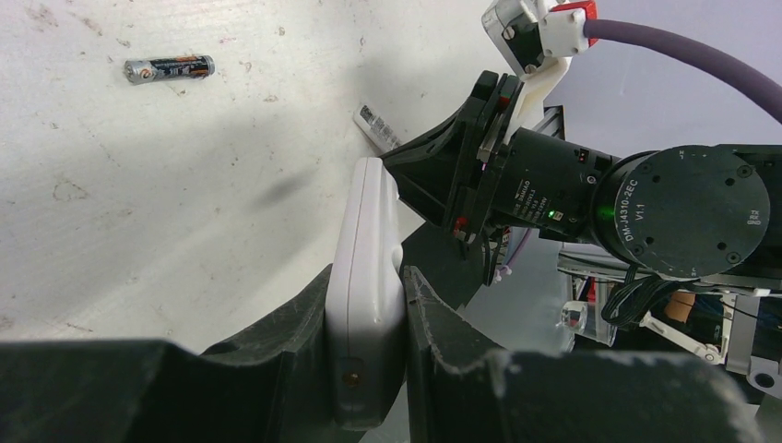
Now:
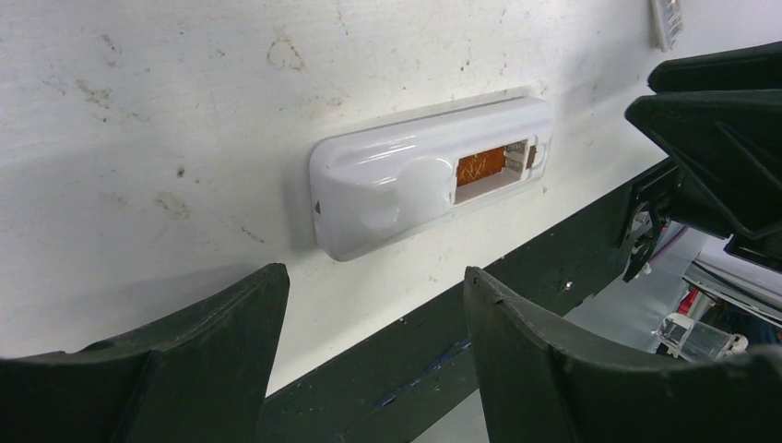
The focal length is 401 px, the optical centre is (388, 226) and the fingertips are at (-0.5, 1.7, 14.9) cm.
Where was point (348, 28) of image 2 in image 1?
[118, 161]
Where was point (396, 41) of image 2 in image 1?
[164, 160]
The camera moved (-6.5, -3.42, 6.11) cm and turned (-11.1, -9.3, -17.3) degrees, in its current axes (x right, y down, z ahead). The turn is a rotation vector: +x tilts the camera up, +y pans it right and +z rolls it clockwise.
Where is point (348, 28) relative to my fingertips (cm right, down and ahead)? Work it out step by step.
Same point in image 1: (118, 161)
Lens distortion: small
Corrected for the turn = (118, 161) rotated by (11.1, 9.3, 17.3) degrees = (230, 20)
Shift in x = 230 − 348 = -118 px
Pixels from centre = 230 − 388 = -158 px
Depth = (focal length × move right − pixels from centre × move ahead) / shift = (401 × (-6.5) − (-158) × 6.11) / (-118) = (-2606.5 − (-965.38)) / (-118) = -1641.12 / (-118) = 13.9 cm
Right of the camera = (x − centre x) × depth / focal length = (348 − 388) × 13.9 / 401 = -1.4 cm
Down from the camera = (y − centre y) × depth / focal length = (28 − 226) × 13.9 / 401 = -6.9 cm
From the fingertips = (right, down, depth) − fingertips = (-1.4, -6.9, 13.9) − (-0.5, 1.7, 14.9) = (-0.9, -8.6, -1.0) cm
Between the fingers? no
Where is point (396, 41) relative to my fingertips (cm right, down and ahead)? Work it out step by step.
Same point in image 1: (164, 160)
Lens distortion: small
Corrected for the turn = (164, 160) rotated by (11.1, 9.3, 17.3) degrees = (271, 30)
Shift in x = 271 − 396 = -125 px
Pixels from centre = 271 − 388 = -117 px
Depth = (focal length × move right − pixels from centre × move ahead) / shift = (401 × (-6.5) − (-117) × 6.11) / (-125) = (-2606.5 − (-714.87)) / (-125) = -1891.63 / (-125) = 15.1 cm
Right of the camera = (x − centre x) × depth / focal length = (396 − 388) × 15.1 / 401 = 0.3 cm
Down from the camera = (y − centre y) × depth / focal length = (41 − 226) × 15.1 / 401 = -7.0 cm
From the fingertips = (right, down, depth) − fingertips = (0.3, -7.0, 15.1) − (-0.5, 1.7, 14.9) = (0.8, -8.7, 0.2) cm
Between the fingers? no
